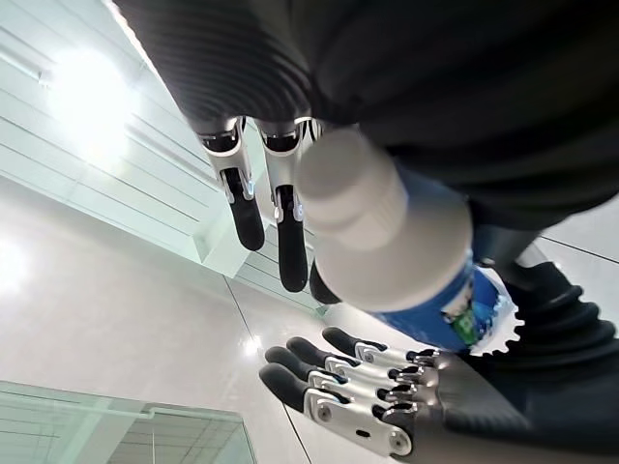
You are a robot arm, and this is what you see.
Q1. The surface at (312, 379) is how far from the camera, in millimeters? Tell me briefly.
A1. The camera sees the surface at (312, 379) at a depth of 174mm.

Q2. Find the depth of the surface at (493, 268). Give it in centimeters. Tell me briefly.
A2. The camera sees the surface at (493, 268) at a depth of 13.4cm.

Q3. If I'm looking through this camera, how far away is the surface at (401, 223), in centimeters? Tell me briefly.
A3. The surface at (401, 223) lies at roughly 9.0cm from the camera.

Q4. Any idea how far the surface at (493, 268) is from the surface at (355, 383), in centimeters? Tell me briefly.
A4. A straight line from the surface at (493, 268) to the surface at (355, 383) would be 9.3cm long.

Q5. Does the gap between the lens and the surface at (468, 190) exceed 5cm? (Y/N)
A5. Y

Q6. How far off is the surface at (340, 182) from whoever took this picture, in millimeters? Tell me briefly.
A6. Relative to the camera, the surface at (340, 182) sits at a depth of 77mm.

